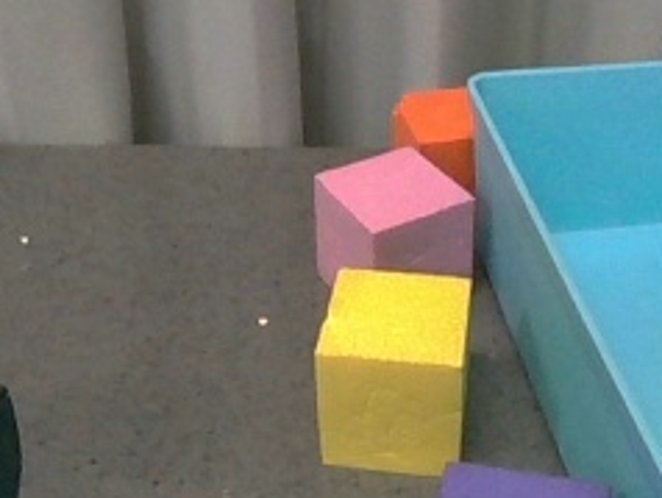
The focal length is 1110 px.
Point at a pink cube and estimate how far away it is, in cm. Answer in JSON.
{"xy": [393, 212], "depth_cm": 52.4}
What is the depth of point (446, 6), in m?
0.686
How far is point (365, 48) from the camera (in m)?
0.733
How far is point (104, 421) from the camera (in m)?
0.494
